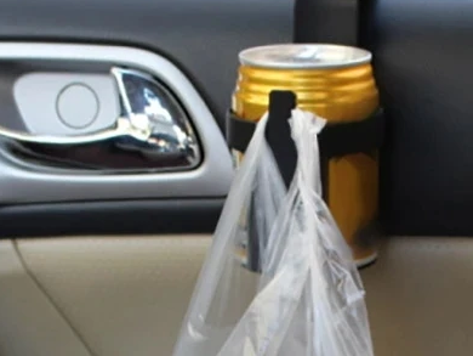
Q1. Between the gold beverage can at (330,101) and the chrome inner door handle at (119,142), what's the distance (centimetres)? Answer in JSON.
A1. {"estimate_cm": 13.7}

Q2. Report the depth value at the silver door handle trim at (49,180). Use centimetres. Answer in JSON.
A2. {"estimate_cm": 93.6}

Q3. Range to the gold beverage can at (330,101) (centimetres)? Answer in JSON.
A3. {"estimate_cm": 84.3}

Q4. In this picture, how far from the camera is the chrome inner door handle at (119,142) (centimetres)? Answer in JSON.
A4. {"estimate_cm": 92.6}

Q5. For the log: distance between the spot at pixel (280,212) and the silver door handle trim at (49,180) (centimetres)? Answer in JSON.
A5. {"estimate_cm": 15.0}

